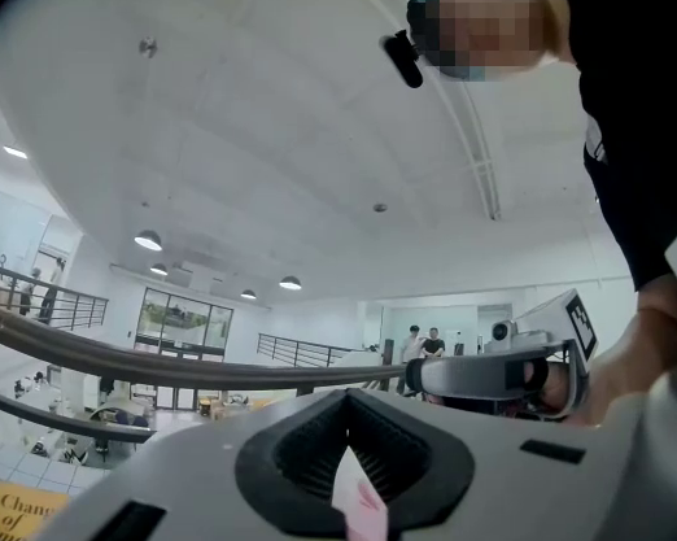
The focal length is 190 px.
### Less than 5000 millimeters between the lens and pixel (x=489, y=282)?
Yep

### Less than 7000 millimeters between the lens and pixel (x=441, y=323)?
Yep

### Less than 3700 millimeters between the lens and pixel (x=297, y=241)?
Nope

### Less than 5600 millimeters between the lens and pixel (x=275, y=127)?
Yep

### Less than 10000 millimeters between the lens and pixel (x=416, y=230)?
Yep

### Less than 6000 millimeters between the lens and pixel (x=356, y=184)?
Yep

